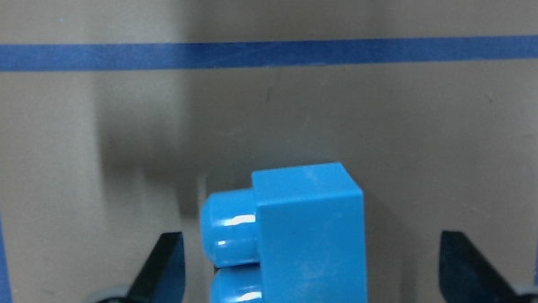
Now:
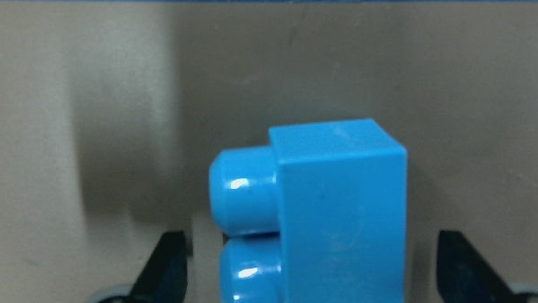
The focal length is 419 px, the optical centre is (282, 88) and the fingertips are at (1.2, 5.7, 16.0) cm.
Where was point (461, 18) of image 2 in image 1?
[413, 76]
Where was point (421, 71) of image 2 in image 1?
[380, 120]
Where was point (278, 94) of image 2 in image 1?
[259, 142]
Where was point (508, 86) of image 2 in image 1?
[457, 131]
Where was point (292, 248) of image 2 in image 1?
[270, 277]
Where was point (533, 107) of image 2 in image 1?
[480, 149]
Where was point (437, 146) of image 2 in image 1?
[397, 183]
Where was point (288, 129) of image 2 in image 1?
[268, 173]
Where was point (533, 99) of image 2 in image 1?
[480, 142]
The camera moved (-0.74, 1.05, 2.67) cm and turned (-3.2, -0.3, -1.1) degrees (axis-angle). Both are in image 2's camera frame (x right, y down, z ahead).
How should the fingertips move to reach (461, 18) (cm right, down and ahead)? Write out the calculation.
Same point in image 1: (413, 76)
Lens distortion: small
Corrected for the turn = (413, 76) rotated by (3.2, 0.3, 1.1) degrees = (416, 55)
Disparity in x = 416 − 461 = -45 px
Pixels from centre = 416 − 282 = 134 px
Depth = (focal length × move right − pixels from centre × move ahead) ÷ disparity = (419 × (-0.74) − 134 × 2.67) ÷ (-45) = (-310.06 − 357.78) ÷ (-45) = -667.84 ÷ (-45) = 14.8 cm
Right of the camera = (x − centre x) × depth ÷ focal length = (461 − 282) × 14.8 ÷ 419 = 6.3 cm
Down from the camera = (y − centre y) × depth ÷ focal length = (18 − 88) × 14.8 ÷ 419 = -2.5 cm
From the fingertips = (right, down, depth) − fingertips = (6.3, -2.5, 14.8) − (1.2, 5.7, 16.0) = (5.1, -8.2, -1.2) cm
Would the fingertips close on that exact spot? no
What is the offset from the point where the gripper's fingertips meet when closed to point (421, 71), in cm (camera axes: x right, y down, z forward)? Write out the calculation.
Same point in image 1: (380, 120)
Lens distortion: small
Corrected for the turn = (380, 120) rotated by (3.2, 0.3, 1.1) degrees = (382, 98)
Disparity in x = 382 − 421 = -39 px
Pixels from centre = 382 − 282 = 100 px
Depth = (focal length × move right − pixels from centre × move ahead) ÷ disparity = (419 × (-0.74) − 100 × 2.67) ÷ (-39) = (-310.06 − 267) ÷ (-39) = -577.06 ÷ (-39) = 14.8 cm
Right of the camera = (x − centre x) × depth ÷ focal length = (421 − 282) × 14.8 ÷ 419 = 4.9 cm
Down from the camera = (y − centre y) × depth ÷ focal length = (71 − 88) × 14.8 ÷ 419 = -0.6 cm
From the fingertips = (right, down, depth) − fingertips = (4.9, -0.6, 14.8) − (1.2, 5.7, 16.0) = (3.7, -6.3, -1.2) cm
Would the fingertips close on that exact spot? no
